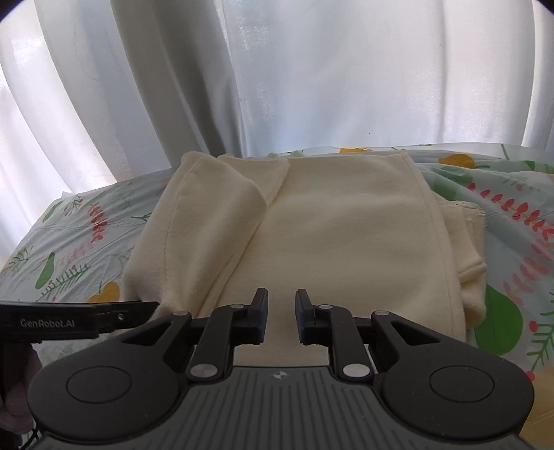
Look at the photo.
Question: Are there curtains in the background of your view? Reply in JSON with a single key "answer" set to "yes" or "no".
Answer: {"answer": "yes"}

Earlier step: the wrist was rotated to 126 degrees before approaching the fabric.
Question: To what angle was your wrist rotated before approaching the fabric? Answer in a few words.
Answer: 126 degrees

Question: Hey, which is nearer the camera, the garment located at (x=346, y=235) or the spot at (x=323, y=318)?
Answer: The spot at (x=323, y=318)

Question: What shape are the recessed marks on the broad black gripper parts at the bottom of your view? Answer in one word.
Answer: Oval

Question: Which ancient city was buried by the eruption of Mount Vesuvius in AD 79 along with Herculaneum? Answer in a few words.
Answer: Pompeii

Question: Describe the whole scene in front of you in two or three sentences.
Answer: A cream-coloured piece of fabric lies on a surface covered with a white cloth printed with colourful leaves, with part of the fabric folded over on the left. Pale curtains hang behind it. Black gripper parts show along the bottom edge of the view.

